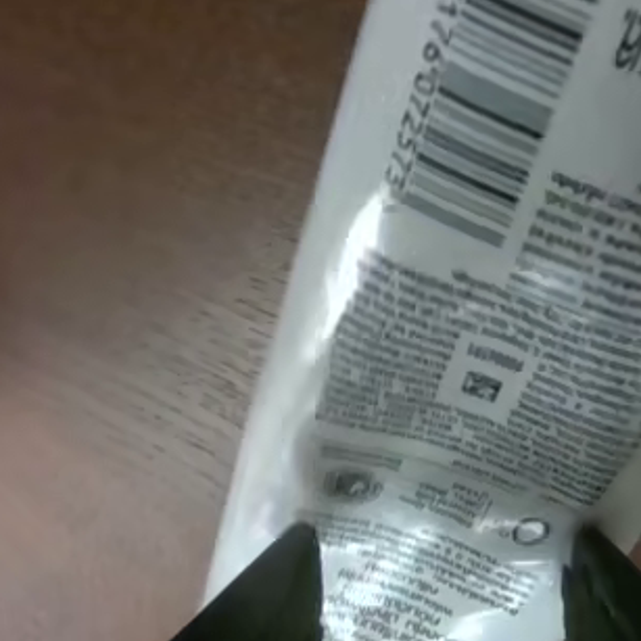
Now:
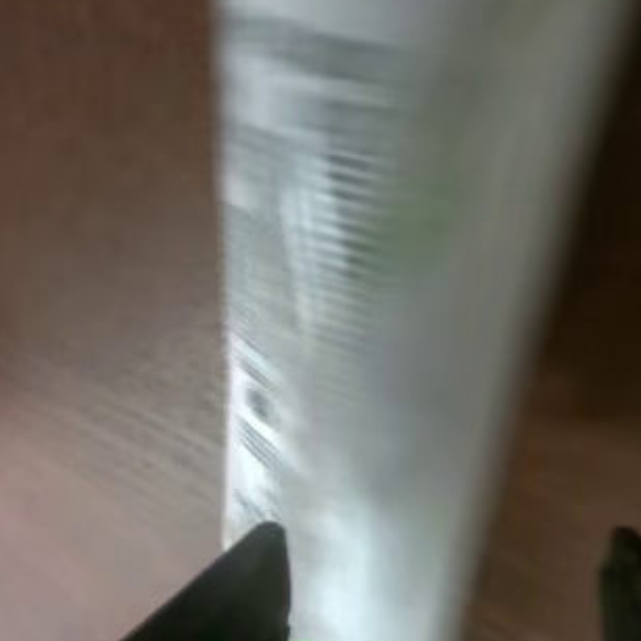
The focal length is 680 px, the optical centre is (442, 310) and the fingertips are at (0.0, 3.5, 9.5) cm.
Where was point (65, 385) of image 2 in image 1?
[69, 359]
